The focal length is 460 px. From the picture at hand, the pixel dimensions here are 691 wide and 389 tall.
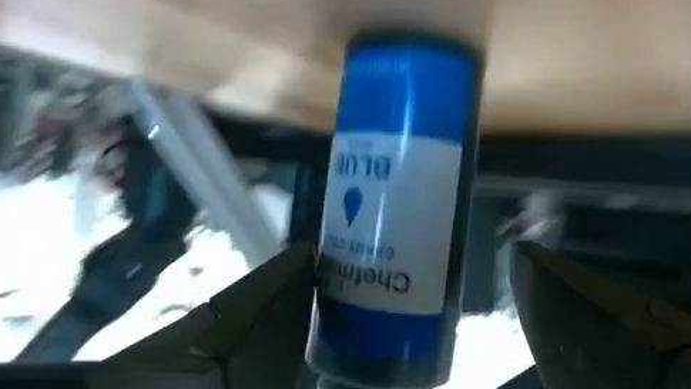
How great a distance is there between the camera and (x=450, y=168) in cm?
10.0

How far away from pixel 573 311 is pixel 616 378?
1.3cm

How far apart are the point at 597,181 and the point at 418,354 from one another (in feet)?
0.40

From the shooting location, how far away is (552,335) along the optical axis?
8.6 centimetres

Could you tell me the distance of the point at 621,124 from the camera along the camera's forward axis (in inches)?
6.10

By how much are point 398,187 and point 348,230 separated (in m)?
0.01

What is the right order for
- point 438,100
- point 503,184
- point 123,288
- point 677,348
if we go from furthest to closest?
point 123,288 → point 503,184 → point 438,100 → point 677,348

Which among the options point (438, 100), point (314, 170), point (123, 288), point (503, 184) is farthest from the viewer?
point (123, 288)

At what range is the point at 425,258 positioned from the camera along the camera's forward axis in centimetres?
9.8

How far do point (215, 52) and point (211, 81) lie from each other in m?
0.04

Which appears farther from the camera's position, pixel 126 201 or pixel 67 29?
pixel 126 201

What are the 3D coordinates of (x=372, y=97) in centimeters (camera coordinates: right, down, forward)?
(0.6, -2.1, 10.0)

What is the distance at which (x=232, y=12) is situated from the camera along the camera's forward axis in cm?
10.3

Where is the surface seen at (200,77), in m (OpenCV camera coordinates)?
(-0.051, -0.042, 0.169)

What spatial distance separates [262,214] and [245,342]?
17.3 cm

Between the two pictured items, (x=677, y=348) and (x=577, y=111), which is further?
(x=577, y=111)

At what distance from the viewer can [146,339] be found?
6.5 centimetres

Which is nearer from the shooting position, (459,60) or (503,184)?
(459,60)

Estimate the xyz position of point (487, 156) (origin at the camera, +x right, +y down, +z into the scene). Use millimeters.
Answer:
(64, -17, 206)

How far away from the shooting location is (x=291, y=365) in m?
0.09

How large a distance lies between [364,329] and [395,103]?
0.158 ft

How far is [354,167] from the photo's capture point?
0.10m

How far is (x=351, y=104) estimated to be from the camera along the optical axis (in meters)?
0.10
